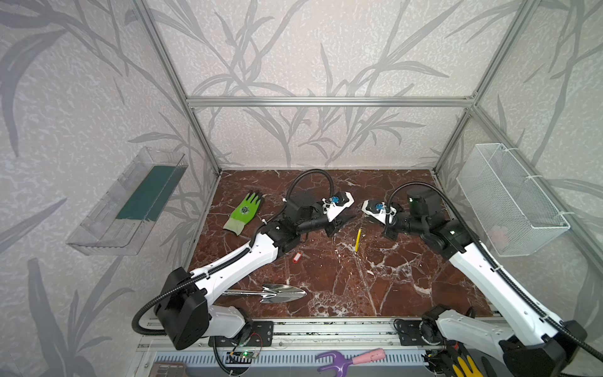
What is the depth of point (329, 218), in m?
0.638
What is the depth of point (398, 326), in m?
0.764
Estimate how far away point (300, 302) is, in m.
0.820
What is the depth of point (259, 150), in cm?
118.8
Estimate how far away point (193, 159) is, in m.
1.061
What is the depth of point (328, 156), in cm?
123.0
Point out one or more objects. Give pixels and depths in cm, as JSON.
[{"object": "small red key cap", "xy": [299, 255], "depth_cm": 92.6}, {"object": "green work glove", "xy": [245, 212], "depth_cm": 104.8}, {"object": "aluminium base rail", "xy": [301, 334], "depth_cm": 76.6}, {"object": "silver garden trowel", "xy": [269, 293], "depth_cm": 83.7}]
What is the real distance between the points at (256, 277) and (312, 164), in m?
0.642
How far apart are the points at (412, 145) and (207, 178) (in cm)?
106.8
